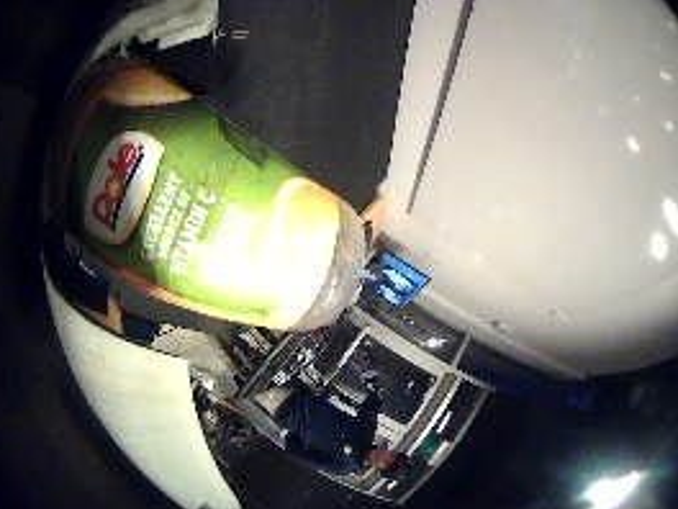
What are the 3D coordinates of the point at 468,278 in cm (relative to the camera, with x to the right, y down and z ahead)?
(85.1, 20.0, 113.5)

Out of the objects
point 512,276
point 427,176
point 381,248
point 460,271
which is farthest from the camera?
point 381,248

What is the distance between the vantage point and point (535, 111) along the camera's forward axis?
25.7 cm

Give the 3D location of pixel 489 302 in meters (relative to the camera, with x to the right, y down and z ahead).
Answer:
(1.099, 0.421, 1.205)

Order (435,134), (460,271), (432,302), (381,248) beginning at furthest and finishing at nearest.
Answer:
(432,302)
(381,248)
(460,271)
(435,134)

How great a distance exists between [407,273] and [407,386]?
2.54 meters

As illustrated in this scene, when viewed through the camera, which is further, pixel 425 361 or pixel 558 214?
pixel 425 361

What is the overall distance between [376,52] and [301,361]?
5.835 feet

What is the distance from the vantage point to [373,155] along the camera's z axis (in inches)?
25.87

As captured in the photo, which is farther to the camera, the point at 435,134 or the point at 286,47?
the point at 435,134

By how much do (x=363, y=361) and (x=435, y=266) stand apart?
2.20 meters

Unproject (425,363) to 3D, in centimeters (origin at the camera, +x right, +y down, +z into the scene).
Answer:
(98.9, 142.5, 218.4)

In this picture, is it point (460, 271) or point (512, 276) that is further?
point (460, 271)

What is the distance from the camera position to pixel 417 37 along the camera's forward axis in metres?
0.31

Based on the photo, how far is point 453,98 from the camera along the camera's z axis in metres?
0.41

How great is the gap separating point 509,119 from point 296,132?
1.985 ft

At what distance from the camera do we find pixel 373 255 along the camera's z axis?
1589 mm

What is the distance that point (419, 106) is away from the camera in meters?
0.51

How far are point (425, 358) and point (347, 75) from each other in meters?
2.76

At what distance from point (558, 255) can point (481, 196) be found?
0.50 metres

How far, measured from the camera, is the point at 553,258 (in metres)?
0.56

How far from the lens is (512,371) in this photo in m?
1.97

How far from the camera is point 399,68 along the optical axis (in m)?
0.42
